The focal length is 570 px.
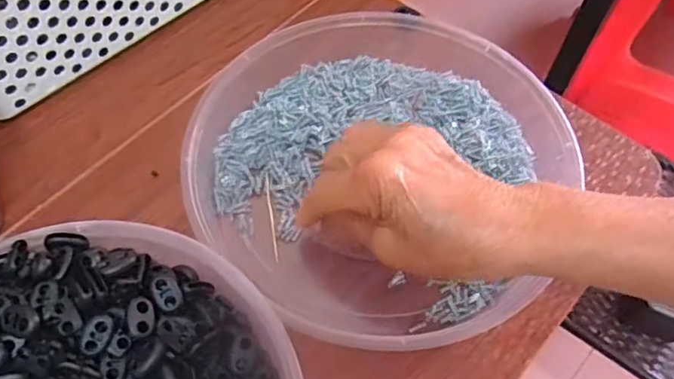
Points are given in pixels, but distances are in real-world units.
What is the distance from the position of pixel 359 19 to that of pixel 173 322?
24.5cm

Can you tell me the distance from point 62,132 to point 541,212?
311 millimetres

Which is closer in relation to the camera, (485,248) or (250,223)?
(485,248)

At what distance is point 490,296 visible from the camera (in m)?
0.33

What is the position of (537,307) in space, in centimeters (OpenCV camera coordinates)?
(12.0, 7.0, 33.9)

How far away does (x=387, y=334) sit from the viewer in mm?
317

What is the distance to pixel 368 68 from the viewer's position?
41.6 cm

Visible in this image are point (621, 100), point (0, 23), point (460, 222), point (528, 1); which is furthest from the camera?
point (528, 1)

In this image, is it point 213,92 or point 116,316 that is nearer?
point 116,316

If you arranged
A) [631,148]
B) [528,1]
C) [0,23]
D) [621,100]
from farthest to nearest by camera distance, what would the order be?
[528,1] > [621,100] > [631,148] > [0,23]

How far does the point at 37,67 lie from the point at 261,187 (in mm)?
168

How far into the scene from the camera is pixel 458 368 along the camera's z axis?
30.9 centimetres

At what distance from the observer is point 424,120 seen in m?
0.40

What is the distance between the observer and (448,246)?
0.27 m

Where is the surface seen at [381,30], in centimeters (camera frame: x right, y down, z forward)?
(3.3, -11.8, 42.6)

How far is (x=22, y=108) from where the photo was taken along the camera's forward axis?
385mm

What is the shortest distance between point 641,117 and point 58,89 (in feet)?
2.72

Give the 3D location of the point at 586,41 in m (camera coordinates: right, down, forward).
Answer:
(0.293, -0.174, 0.682)

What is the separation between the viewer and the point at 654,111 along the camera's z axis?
882mm

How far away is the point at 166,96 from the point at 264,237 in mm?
138

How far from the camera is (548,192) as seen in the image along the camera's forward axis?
272 millimetres

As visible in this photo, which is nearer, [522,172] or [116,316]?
[116,316]

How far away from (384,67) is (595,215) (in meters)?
0.21
